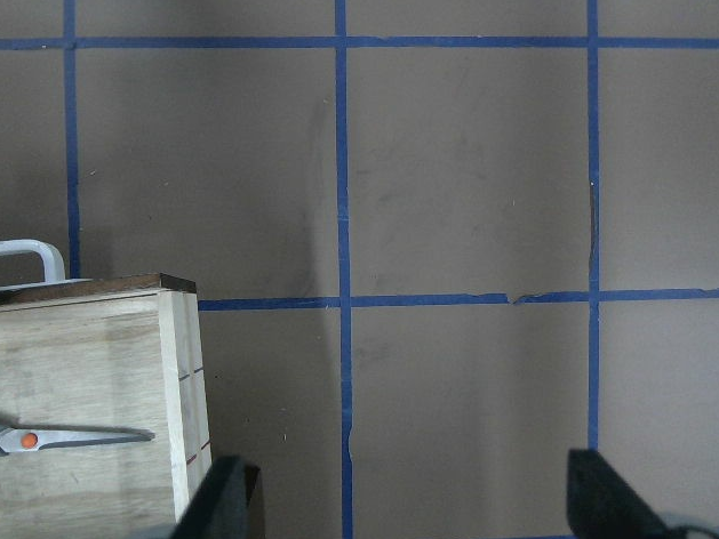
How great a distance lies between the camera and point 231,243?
0.491m

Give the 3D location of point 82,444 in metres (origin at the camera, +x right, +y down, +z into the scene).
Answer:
(-0.194, 0.123, 0.371)

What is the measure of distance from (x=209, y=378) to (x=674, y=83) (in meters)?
0.521

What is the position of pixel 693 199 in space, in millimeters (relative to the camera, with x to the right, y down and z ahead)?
(321, -68, 509)

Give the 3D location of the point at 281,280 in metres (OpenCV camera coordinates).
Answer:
(-0.072, 0.010, 0.494)

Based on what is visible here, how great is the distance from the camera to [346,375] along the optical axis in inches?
19.70

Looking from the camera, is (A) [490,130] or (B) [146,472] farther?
(A) [490,130]

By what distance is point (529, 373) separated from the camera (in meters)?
0.508

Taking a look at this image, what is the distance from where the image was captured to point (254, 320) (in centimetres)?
49.5

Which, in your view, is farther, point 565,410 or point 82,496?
point 565,410

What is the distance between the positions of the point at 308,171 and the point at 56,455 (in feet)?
0.986

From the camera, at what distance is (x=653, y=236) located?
50.8 cm

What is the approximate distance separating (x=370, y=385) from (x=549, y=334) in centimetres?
17.8

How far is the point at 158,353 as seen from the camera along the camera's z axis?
378 millimetres

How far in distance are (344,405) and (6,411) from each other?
26.9 centimetres

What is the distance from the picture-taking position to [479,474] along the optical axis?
1.674 ft

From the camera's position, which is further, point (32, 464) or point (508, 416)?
point (508, 416)

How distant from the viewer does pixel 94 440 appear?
37.2cm

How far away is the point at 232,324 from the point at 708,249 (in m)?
0.462

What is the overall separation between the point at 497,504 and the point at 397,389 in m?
0.150

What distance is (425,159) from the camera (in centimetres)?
49.5
